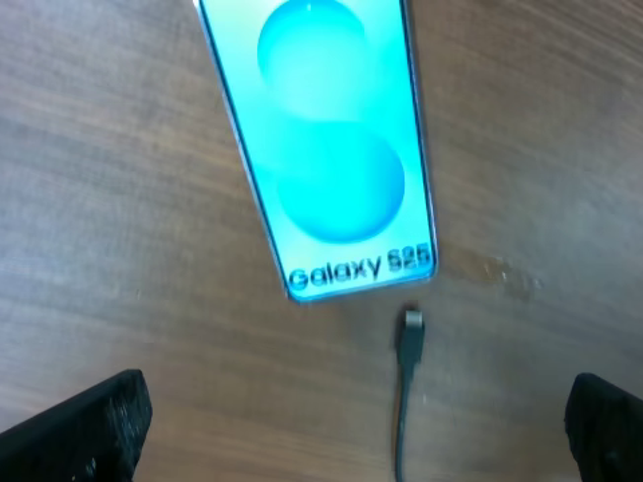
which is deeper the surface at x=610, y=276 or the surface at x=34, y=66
The surface at x=610, y=276
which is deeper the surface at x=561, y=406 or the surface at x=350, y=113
The surface at x=561, y=406
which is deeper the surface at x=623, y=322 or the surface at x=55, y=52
The surface at x=623, y=322
